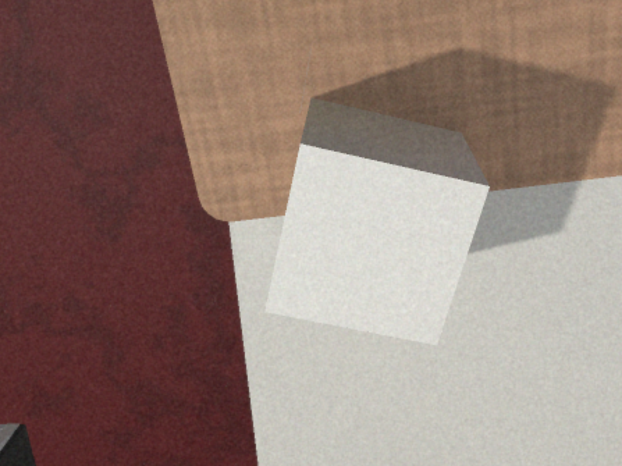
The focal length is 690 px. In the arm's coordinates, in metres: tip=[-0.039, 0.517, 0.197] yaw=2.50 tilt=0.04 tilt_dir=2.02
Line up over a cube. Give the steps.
Cube: at (376, 223)
Spot straight below the gripper: (366, 192)
Offset right in the image ≈ 0.003 m
Offset up in the image ≈ -0.010 m
Image right, in the arm's axes = (cos(yaw), sin(yaw)) = (cos(2.50), sin(2.50)) = (-0.801, 0.598)
Image up, in the arm's axes = (-sin(yaw), cos(yaw)) = (-0.598, -0.801)
Move = offset right * image right + offset up * image up = 0.003 * (-0.801, 0.598) + (-0.010) * (-0.598, -0.801) = (0.004, 0.010) m
New position = tip + move = (-0.039, 0.517) + (0.004, 0.010) = (-0.035, 0.527) m
Distance to move = sqrt(0.004^2 + 0.010^2) = 0.011 m
Lined up to begin with (within 0.02 m)? 0.011 < 0.02, so yes
